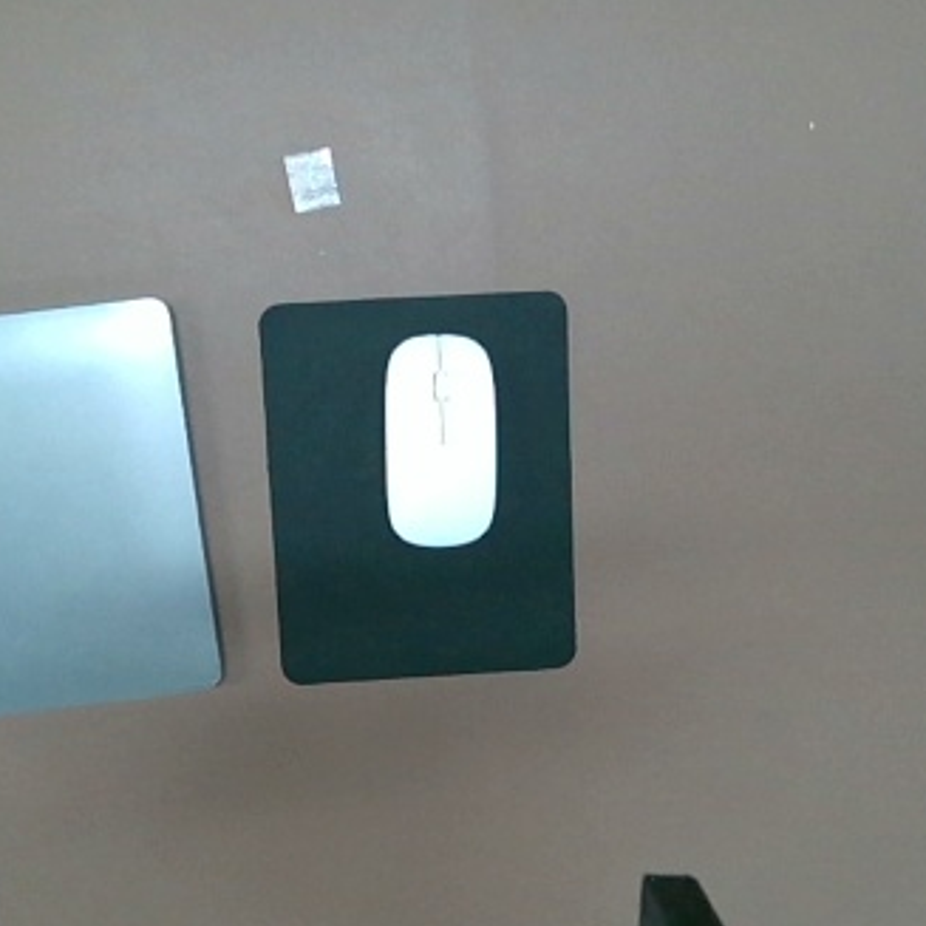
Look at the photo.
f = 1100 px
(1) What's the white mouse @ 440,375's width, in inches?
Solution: 2.3in.
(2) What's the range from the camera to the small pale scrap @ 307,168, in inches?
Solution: 22.3in.
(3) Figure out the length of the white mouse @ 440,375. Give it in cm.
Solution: 11.4cm.
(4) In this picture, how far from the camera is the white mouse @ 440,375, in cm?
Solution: 58.4cm.
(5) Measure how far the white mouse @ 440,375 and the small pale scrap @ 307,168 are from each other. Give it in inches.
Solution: 5.0in.
